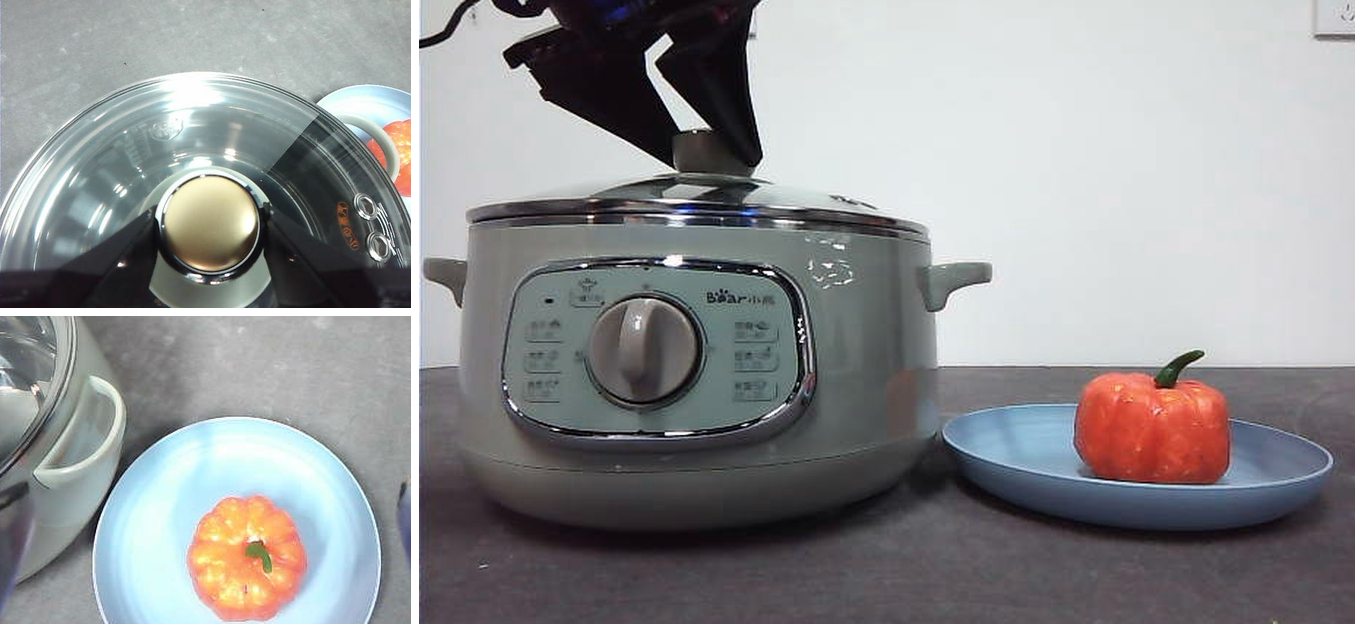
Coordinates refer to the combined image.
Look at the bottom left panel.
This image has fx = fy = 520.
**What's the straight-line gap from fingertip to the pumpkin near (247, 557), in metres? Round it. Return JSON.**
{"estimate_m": 0.21}

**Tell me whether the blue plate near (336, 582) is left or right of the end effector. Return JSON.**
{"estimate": "right"}

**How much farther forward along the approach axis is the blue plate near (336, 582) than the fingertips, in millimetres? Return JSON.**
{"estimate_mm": 178}

